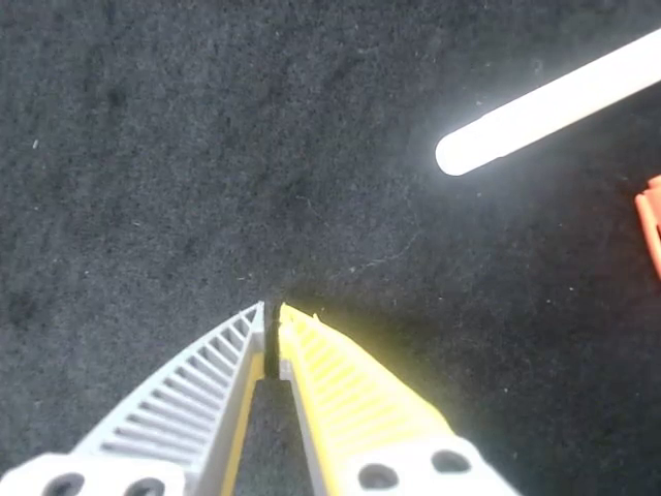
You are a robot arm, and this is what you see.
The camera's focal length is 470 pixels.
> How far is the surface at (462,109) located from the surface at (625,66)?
48 mm
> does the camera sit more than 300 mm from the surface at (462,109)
no
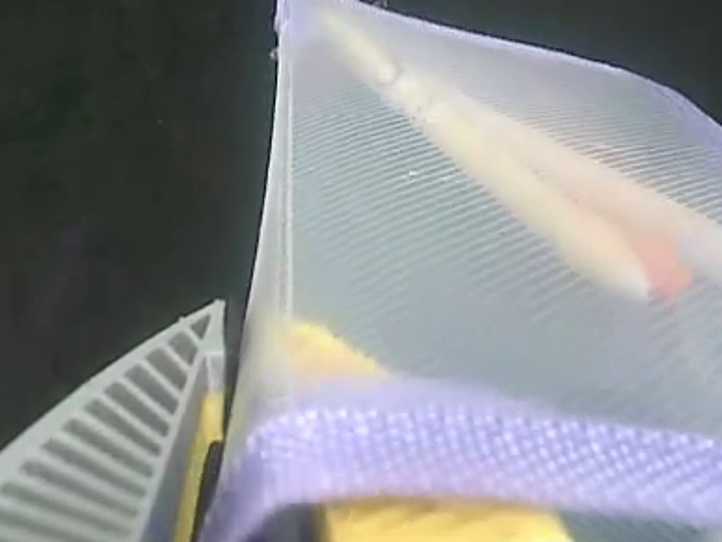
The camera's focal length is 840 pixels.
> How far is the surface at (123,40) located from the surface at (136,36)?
4 mm
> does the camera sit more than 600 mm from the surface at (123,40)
no
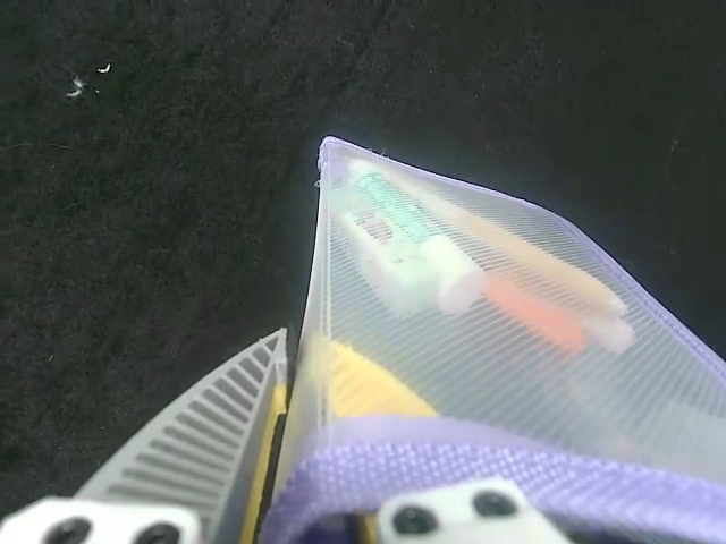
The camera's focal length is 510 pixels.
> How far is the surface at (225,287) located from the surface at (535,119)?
186 mm
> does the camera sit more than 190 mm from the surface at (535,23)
yes
